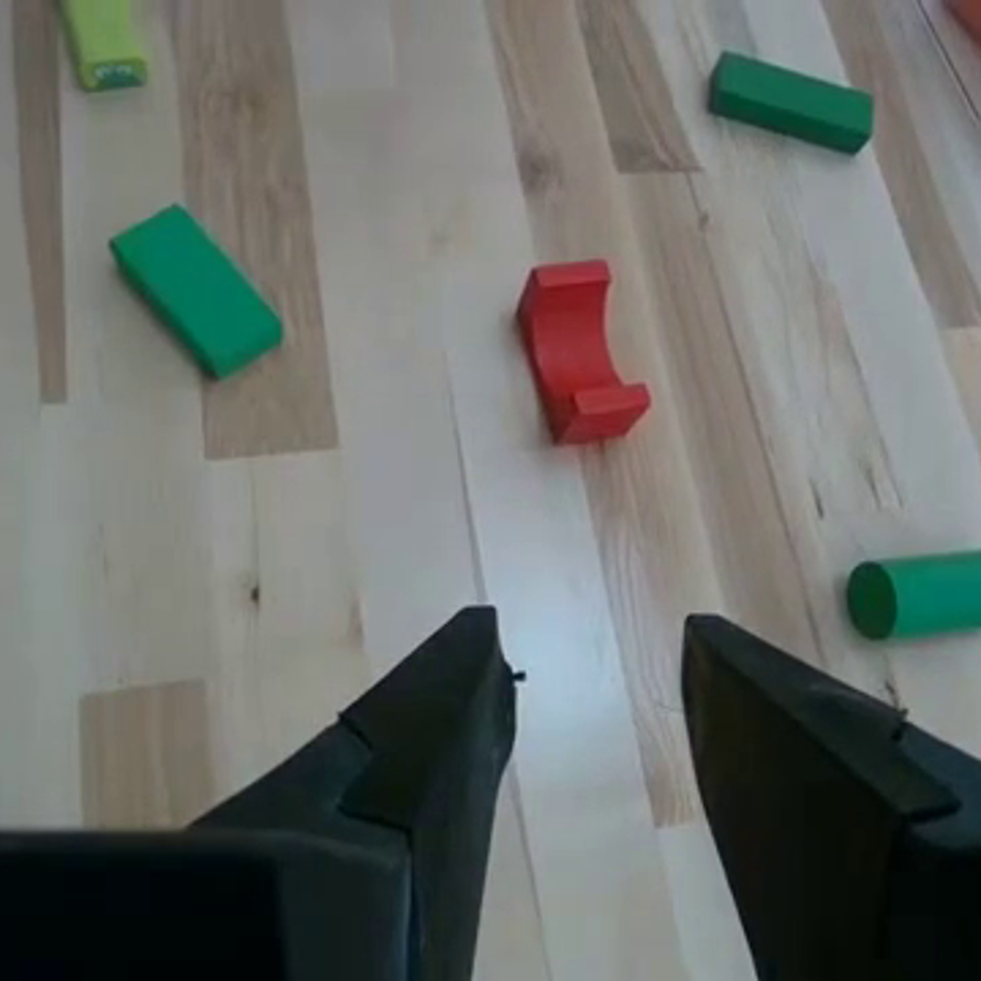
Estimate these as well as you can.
To carry the light-green cylinder at x=963, y=589 over to the orange-red block at x=592, y=407, should the arm head toward the left side of the frame?
Answer:
Yes.
Which of the orange-red block at x=592, y=407 or the light-green cylinder at x=963, y=589 could be slid left, as the camera sees it, without getting any closer to the other?
Answer:
The orange-red block.
